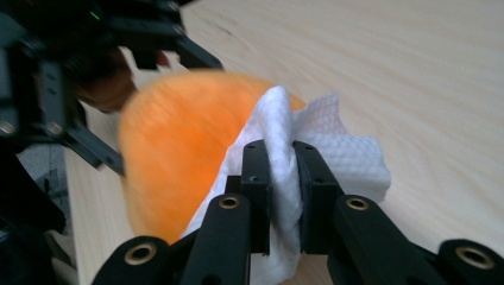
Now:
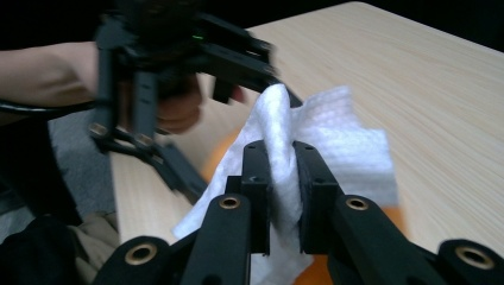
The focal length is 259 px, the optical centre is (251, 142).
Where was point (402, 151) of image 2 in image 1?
[363, 76]
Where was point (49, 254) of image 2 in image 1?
[17, 259]
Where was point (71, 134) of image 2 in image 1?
hidden
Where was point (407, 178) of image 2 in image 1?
[369, 101]
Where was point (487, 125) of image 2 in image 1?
[454, 30]
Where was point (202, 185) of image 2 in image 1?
moved
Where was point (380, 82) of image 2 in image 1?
[338, 16]
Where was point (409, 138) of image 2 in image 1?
[370, 62]
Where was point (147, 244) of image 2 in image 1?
on the gripper
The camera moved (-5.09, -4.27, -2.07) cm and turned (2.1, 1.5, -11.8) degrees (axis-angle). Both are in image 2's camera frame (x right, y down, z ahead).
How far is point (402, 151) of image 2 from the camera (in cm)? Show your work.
In image 1: (363, 76)
Lens distortion: small
With the camera's turn undone = (363, 76) rotated by (-2.1, -1.5, 11.8) degrees = (364, 110)
Parallax in y = 110 - 151 = -41 px
Pixels from centre = 110 - 142 = -32 px
Depth = (focal length * move down - pixels from centre * move ahead) / parallax = (259 * (-4.27) - (-32) * (-2.07)) / (-41) = (-1105.93 - 66.24) / (-41) = -1172.17 / (-41) = 28.6 cm
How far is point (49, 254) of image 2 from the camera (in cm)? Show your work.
In image 1: (17, 259)
Lens distortion: small
With the camera's turn undone = (17, 259) rotated by (-2.1, -1.5, 11.8) degrees = (-20, 220)
Parallax in x = -20 - 49 = -69 px
Pixels from centre = -20 - 251 = -271 px
Depth = (focal length * move right - pixels from centre * move ahead) / parallax = (259 * (-5.09) - (-271) * (-2.07)) / (-69) = (-1318.31 - 560.97) / (-69) = -1879.28 / (-69) = 27.2 cm
